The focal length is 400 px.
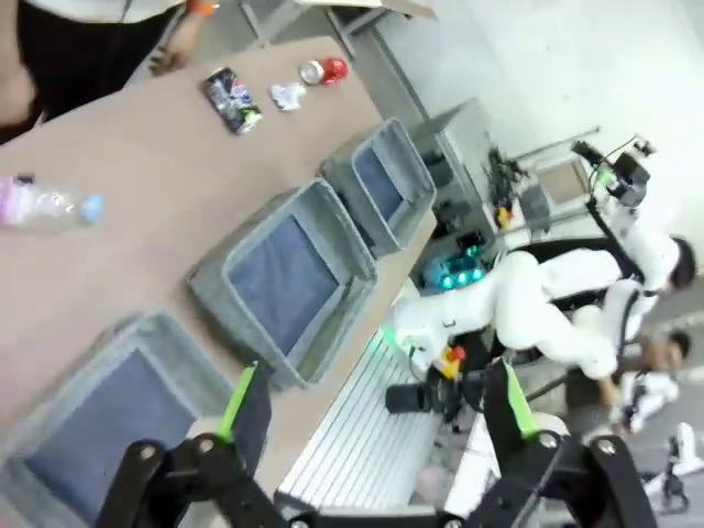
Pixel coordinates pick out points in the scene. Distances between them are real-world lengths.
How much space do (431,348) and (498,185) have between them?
1538 mm

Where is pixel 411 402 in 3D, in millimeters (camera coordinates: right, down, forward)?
(141, 332, 964)

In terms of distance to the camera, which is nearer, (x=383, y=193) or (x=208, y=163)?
(x=208, y=163)

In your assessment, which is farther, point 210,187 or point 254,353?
point 210,187

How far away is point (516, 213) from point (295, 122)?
6.331 feet

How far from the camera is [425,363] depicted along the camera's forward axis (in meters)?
1.098

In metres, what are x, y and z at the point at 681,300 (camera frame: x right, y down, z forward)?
(2.993, 0.278, 2.786)

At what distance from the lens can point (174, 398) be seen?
440mm

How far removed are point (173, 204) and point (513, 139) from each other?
3.457 m

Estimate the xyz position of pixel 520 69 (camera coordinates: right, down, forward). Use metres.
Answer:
(1.429, -1.741, 2.951)

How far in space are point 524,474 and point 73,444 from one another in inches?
17.63

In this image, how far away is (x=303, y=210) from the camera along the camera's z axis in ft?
2.246

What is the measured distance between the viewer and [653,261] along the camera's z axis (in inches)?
24.41

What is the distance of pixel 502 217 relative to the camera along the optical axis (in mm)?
2116

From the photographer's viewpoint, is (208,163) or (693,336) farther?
(693,336)

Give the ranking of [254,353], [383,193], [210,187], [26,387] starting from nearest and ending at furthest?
1. [26,387]
2. [254,353]
3. [210,187]
4. [383,193]

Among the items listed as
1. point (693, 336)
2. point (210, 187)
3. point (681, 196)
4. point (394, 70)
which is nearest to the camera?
point (210, 187)

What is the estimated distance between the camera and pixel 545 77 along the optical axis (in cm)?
287.3

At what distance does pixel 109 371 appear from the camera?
38.5cm

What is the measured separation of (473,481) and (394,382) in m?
0.397

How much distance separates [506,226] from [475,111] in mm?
872

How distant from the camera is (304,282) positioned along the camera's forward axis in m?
0.665

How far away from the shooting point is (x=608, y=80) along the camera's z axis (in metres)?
2.584
